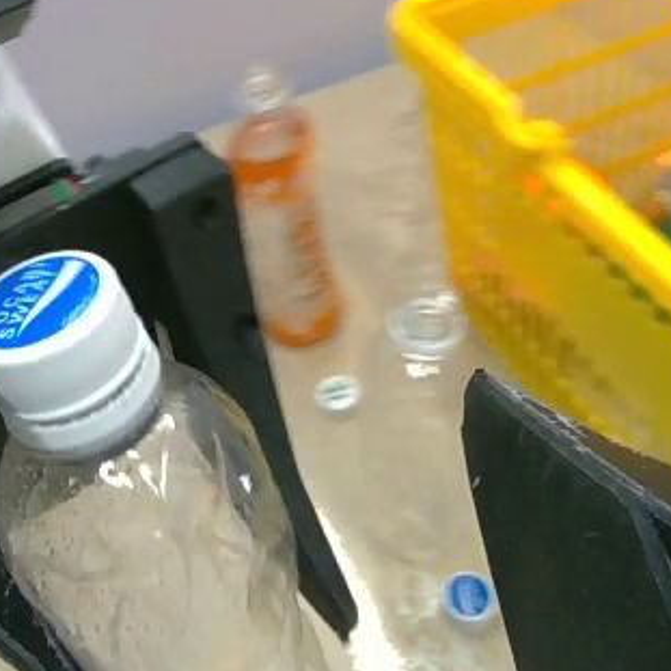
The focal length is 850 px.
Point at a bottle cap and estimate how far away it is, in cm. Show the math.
Pixel: (467, 596)
Endpoints: (470, 572), (470, 628)
Size in the image = 628 − 572 = 56 px
Actual size ≈ 3.0 cm
Distance = focal length × actual size / size in the image = 850 × 3.0 / 56 = 45.5 cm
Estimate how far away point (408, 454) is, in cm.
55.9
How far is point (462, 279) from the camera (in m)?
0.587
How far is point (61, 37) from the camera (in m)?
0.753
